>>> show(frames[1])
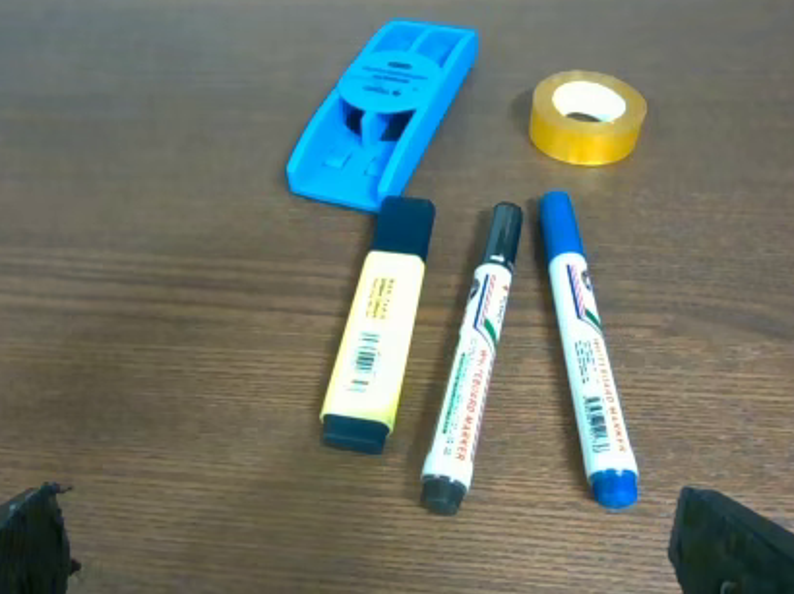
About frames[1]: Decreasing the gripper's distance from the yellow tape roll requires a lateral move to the right.
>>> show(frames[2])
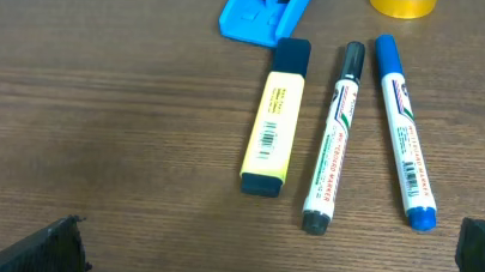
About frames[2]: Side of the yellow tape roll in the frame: right.
